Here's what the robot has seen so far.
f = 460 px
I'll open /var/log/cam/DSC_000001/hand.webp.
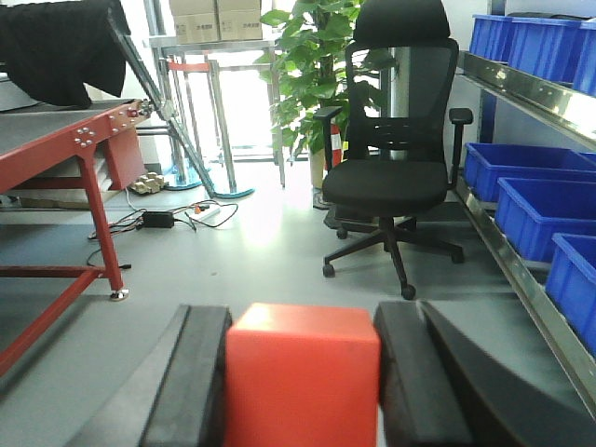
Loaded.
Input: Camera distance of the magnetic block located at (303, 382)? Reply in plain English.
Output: From the lens, the magnetic block located at (303, 382) is about 0.09 m away.
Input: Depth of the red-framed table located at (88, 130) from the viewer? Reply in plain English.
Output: Along the camera's viewing axis, the red-framed table located at (88, 130) is 1.78 m out.
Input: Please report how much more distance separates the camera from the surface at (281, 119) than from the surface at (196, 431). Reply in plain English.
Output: The surface at (281, 119) is farther from the camera than the surface at (196, 431) by 2.72 m.
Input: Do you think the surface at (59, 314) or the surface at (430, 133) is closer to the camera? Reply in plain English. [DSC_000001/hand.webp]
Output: When the surface at (59, 314) and the surface at (430, 133) are compared by distance to the camera, the closer is the surface at (59, 314).
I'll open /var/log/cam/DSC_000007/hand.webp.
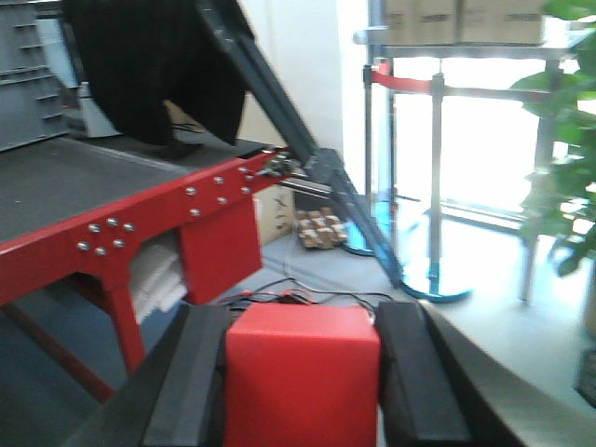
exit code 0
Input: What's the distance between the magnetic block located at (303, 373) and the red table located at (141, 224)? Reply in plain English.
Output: The red table located at (141, 224) lies at a distance from the magnetic block located at (303, 373) of about 0.94 m.
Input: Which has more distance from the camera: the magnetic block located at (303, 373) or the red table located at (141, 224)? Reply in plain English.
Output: Of the two, the red table located at (141, 224) and the magnetic block located at (303, 373), the farther is the red table.
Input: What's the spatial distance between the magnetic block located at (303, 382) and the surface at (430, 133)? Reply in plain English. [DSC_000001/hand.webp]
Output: In the real scene, the magnetic block located at (303, 382) and the surface at (430, 133) are separated by 2.06 m, point to point.
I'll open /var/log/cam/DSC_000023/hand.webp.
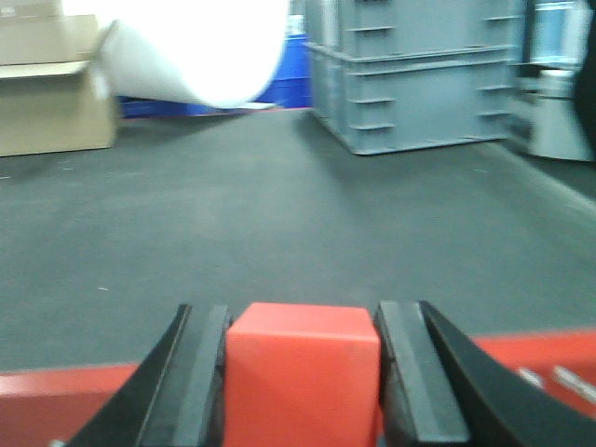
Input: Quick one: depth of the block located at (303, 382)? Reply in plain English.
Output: The block located at (303, 382) is at a depth of 0.10 m.
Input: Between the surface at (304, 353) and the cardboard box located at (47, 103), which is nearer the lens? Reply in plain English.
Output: Depth-wise, of the cardboard box located at (47, 103) and the surface at (304, 353), the nearer is the surface at (304, 353).
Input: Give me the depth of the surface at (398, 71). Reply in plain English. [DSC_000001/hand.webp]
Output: The z-distance from the camera to the surface at (398, 71) is 2.13 m.
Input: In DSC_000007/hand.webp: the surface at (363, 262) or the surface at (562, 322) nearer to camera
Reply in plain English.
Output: Between the surface at (562, 322) and the surface at (363, 262), the nearer to the camera turns out to be the surface at (562, 322).
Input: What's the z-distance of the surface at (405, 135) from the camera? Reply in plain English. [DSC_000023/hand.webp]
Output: The surface at (405, 135) sits 1.15 m from the camera.
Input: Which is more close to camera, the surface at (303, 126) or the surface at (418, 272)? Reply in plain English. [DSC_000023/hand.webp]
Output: Of the surface at (303, 126) and the surface at (418, 272), the one in front from the camera's view is the surface at (418, 272).
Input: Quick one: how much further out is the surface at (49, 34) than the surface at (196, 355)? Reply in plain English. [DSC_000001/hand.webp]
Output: Taking the surface at (196, 355) as the reference, the surface at (49, 34) is farther away by 1.79 m.
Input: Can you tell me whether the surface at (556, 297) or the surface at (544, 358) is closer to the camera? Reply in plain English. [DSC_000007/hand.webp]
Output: Of the surface at (556, 297) and the surface at (544, 358), the shallower in depth is the surface at (544, 358).
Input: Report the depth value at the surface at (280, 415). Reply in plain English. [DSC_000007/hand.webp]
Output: The depth of the surface at (280, 415) is 0.10 m.
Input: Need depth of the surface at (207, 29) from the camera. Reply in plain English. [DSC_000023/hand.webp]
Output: The surface at (207, 29) is at a depth of 1.36 m.
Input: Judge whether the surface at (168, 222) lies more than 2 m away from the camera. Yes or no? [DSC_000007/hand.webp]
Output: No
